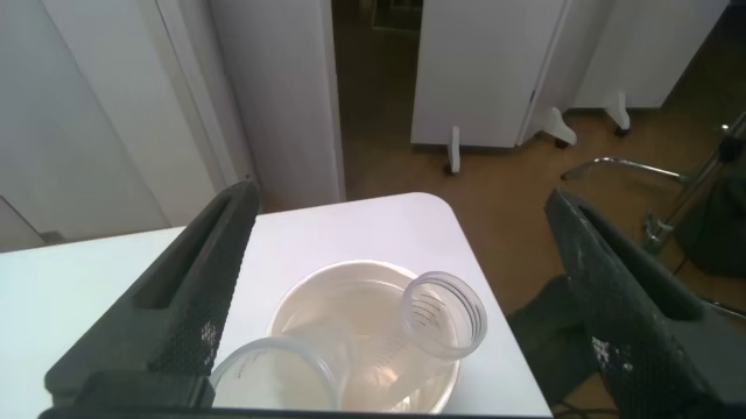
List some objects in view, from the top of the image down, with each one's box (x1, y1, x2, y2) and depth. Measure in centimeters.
- white round bowl: [268, 261, 460, 413]; 16.8 cm
- clear plastic cup: [346, 272, 487, 411]; 14.4 cm
- clear plastic cup: [210, 319, 354, 411]; 14.2 cm

